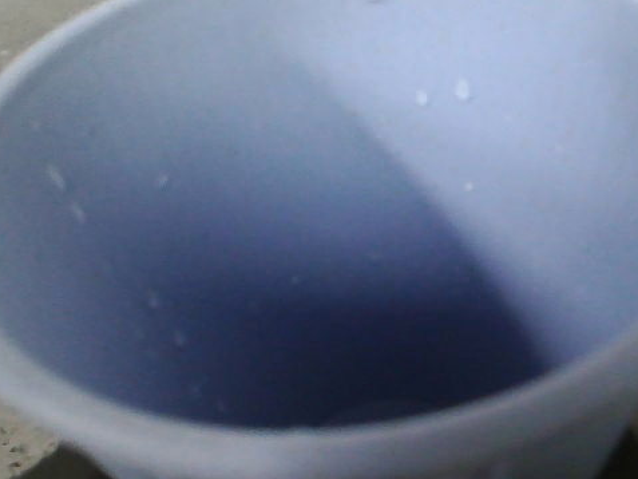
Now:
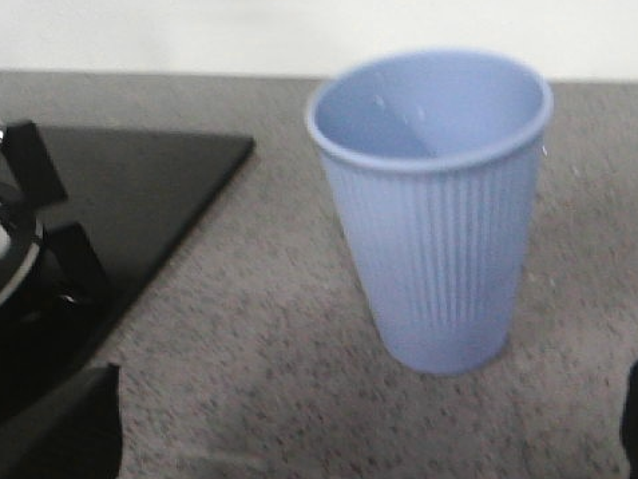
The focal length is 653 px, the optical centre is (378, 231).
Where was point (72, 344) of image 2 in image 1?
out of view
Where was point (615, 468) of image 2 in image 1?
out of view
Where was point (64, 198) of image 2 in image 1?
out of view
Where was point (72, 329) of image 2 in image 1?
out of view
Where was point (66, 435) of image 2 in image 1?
on the gripper
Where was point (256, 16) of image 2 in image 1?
out of view
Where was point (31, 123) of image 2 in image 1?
out of view
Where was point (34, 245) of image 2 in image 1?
out of view
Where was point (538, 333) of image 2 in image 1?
out of view
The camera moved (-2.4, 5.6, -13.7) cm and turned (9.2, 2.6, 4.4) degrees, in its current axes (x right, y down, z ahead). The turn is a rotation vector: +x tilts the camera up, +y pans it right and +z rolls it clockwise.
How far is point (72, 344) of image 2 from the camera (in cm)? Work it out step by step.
Same point in image 1: out of view, so can't triangulate
Estimated depth ≈ 28.9 cm
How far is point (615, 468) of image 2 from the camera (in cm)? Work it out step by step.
Same point in image 1: out of view, so can't triangulate
Estimated depth ≈ 22.2 cm
